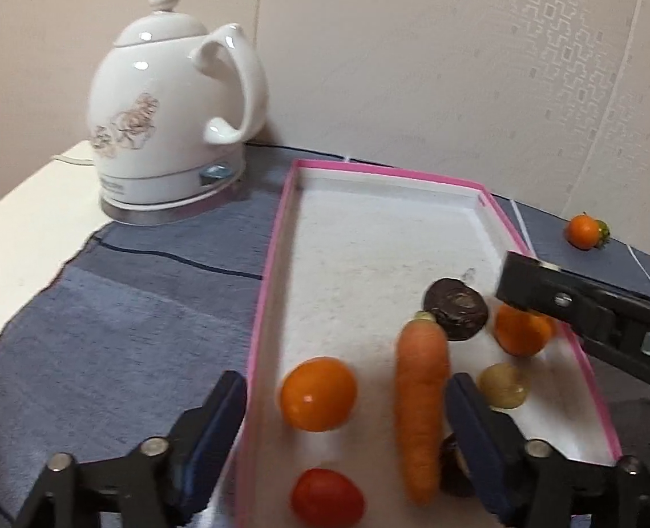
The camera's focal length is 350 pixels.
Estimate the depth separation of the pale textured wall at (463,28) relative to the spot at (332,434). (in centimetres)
11.3 centimetres
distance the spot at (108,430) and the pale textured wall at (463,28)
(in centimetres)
41.6 centimetres
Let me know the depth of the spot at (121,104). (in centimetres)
20.8 centimetres
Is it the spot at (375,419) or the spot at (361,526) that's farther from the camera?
the spot at (375,419)
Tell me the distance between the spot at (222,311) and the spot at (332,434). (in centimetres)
9.8 centimetres
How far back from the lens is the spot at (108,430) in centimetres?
13.7 centimetres
